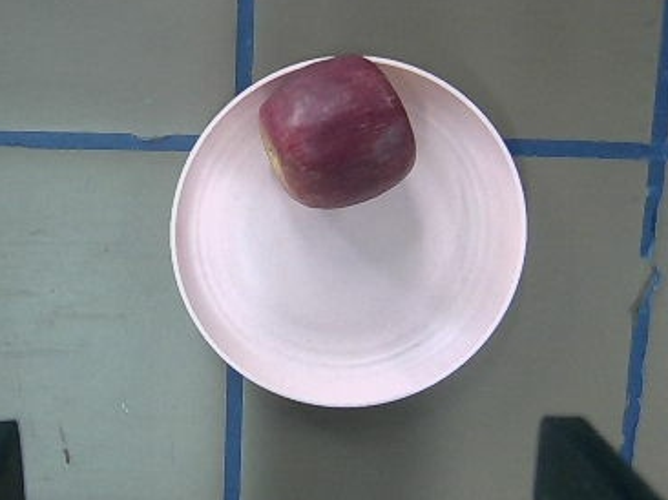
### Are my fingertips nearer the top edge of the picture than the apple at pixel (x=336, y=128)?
No.

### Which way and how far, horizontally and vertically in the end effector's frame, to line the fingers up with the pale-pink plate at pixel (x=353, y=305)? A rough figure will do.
Right by 6 cm, then down by 7 cm.

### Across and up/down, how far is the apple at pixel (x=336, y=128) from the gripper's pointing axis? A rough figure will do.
Right by 4 cm, then up by 4 cm.

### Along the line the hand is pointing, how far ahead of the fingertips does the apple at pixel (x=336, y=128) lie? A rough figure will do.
About 27 cm.

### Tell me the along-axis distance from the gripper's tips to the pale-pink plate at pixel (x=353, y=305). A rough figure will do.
About 34 cm.

